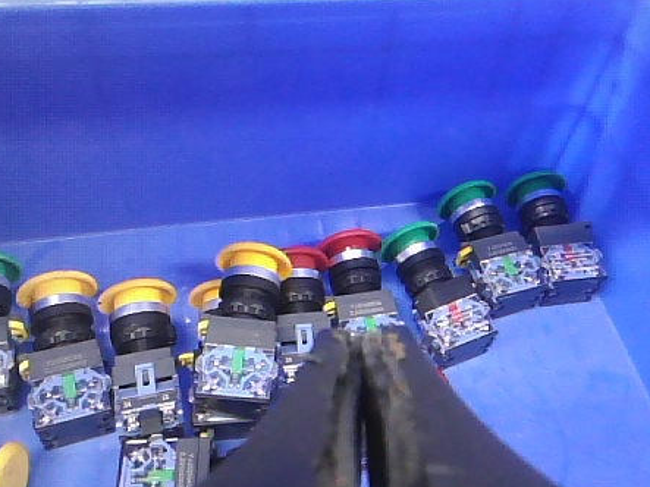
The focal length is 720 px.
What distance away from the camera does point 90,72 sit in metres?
0.332

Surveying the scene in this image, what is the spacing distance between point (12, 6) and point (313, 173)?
0.177 meters

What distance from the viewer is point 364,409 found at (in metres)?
0.110

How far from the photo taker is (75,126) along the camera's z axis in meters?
0.357

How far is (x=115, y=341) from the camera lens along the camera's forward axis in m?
0.358

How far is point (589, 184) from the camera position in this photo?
42.2cm

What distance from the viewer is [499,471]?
71 mm

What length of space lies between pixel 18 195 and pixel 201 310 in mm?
114

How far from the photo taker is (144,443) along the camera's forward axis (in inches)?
13.15

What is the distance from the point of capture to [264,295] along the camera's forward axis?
352 millimetres

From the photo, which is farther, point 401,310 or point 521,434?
point 401,310

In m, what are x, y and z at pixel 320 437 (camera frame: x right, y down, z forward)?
(0.000, 0.021, 0.081)

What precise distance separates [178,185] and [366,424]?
0.313m

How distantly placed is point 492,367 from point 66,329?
0.221m

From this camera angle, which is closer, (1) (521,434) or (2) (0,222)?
(1) (521,434)

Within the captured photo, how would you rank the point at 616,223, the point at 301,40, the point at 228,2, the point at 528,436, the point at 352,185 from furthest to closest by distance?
1. the point at 352,185
2. the point at 616,223
3. the point at 528,436
4. the point at 301,40
5. the point at 228,2

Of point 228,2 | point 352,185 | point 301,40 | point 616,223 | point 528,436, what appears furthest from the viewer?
point 352,185

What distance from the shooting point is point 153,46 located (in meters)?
0.326

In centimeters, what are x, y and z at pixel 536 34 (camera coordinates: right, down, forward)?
(10.8, -10.7, 36.2)

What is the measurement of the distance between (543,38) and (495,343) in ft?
0.551

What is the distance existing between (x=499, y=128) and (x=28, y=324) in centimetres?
27.5

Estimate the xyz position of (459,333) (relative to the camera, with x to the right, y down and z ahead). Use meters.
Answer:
(0.071, 0.047, 0.376)

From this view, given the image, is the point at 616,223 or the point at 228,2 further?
the point at 616,223
